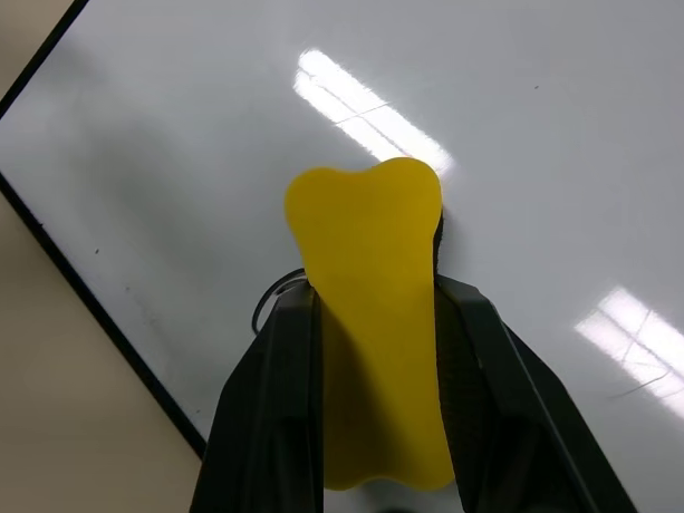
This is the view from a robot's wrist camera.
point-to-point distance the surface at x=56, y=238–the surface at x=418, y=100: 4.8 in
camera-to-surface at x=259, y=80 distance: 5.2 in
camera-to-surface at x=418, y=100 distance: 4.7 in
farther object (the surface at x=333, y=481 | the surface at x=106, y=243): the surface at x=106, y=243
sensor-to-surface at x=471, y=454 distance: 2.8 in
the surface at x=406, y=474 depth value: 3.6 in
camera depth of the surface at x=56, y=238: 5.5 in
straight-line distance the surface at x=259, y=80 to the surface at x=106, y=243: 2.7 in
